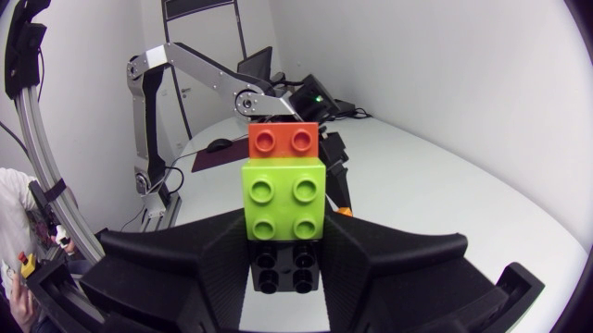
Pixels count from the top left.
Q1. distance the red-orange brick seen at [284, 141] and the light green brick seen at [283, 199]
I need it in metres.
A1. 0.03

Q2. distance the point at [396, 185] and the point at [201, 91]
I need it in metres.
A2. 2.81

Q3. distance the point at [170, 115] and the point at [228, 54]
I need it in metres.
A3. 1.18

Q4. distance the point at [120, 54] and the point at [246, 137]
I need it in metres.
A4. 1.83

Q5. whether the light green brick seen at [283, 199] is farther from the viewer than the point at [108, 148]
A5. no

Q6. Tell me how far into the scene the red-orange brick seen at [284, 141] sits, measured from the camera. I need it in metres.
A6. 0.10

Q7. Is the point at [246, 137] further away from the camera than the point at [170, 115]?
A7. no

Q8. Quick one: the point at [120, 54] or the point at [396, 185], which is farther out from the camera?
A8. point at [120, 54]

